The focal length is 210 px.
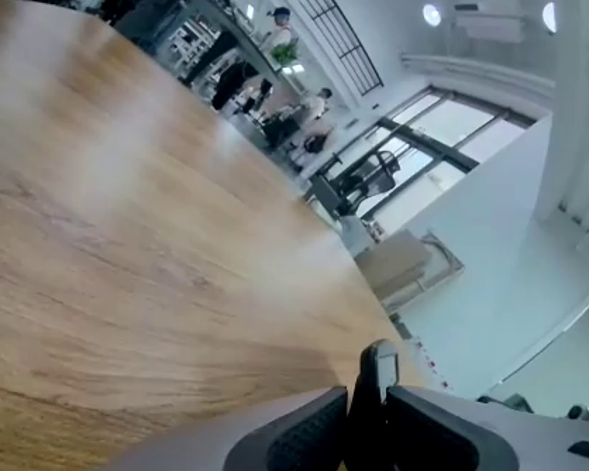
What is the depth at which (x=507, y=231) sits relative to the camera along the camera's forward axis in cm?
177.5

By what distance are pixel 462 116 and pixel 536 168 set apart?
2381 millimetres

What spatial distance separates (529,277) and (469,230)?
3.101 ft

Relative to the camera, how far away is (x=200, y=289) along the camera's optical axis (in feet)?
0.497

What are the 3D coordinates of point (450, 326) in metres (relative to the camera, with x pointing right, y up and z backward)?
(1.644, -0.946, -1.734)

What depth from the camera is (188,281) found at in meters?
0.148

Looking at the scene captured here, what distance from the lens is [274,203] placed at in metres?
0.444

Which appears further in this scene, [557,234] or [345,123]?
[345,123]

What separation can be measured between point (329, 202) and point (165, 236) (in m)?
0.646

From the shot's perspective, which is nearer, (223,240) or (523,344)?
(223,240)

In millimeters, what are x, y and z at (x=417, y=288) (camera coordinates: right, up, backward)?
(1419, -587, -2147)

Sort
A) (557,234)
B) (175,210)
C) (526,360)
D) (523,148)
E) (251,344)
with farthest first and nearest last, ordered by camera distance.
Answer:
(523,148) → (557,234) → (526,360) → (175,210) → (251,344)

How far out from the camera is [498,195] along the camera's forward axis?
6.775 feet

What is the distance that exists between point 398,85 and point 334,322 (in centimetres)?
696.1

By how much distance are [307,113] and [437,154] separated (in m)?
2.946

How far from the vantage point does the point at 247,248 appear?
0.241 m

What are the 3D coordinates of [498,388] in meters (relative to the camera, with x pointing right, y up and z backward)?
(1.898, -1.440, -1.084)

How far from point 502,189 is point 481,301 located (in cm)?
166.4

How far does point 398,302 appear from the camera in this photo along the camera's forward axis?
2.174 m

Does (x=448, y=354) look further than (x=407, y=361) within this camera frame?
Yes

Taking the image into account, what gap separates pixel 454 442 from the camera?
0.114 feet

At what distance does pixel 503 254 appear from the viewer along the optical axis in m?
1.703

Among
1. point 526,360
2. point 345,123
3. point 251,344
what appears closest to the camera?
point 251,344
